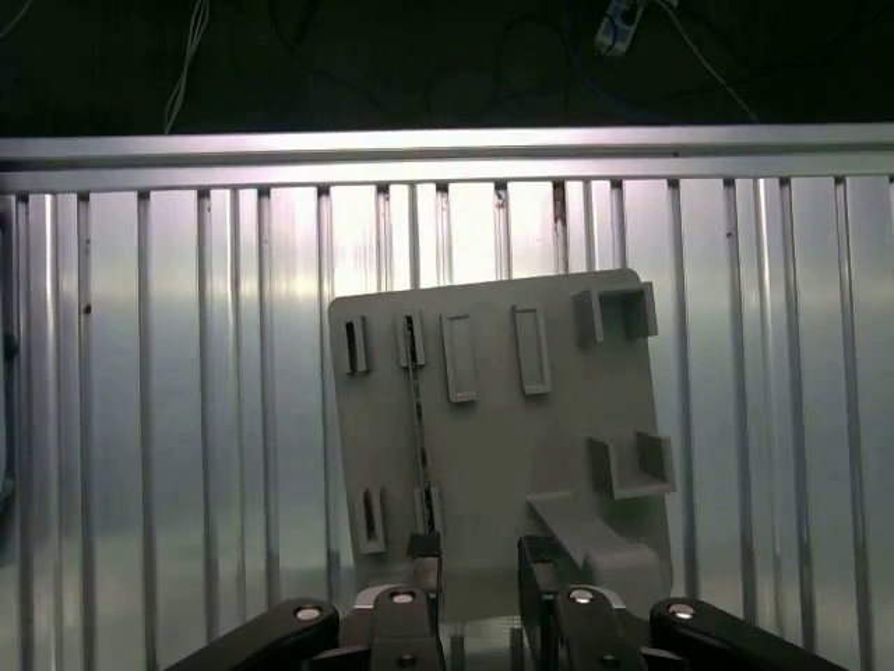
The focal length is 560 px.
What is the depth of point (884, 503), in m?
0.37
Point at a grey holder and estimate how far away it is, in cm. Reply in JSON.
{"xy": [545, 443], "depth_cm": 35.9}
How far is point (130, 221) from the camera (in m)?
0.36
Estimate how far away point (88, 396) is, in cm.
36.0
